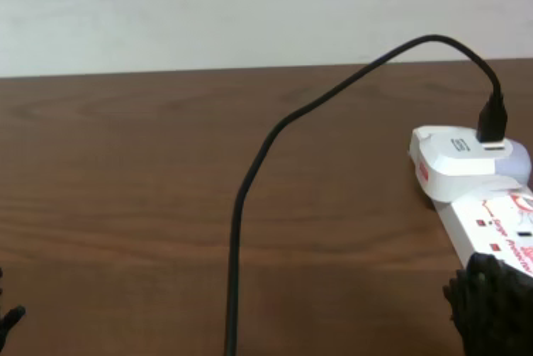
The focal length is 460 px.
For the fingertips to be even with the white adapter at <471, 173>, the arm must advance 202 millimeters.
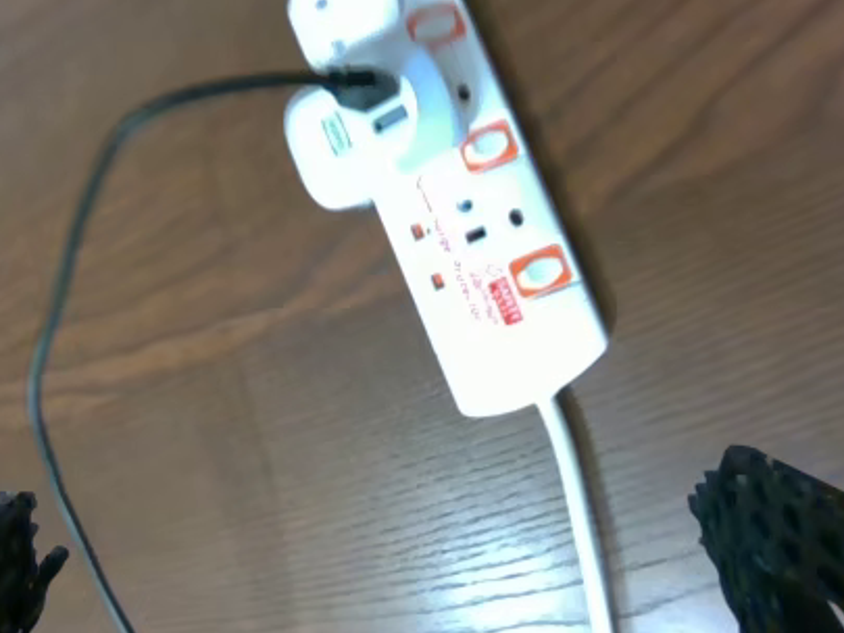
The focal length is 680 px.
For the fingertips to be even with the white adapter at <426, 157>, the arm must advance 179 millimeters.
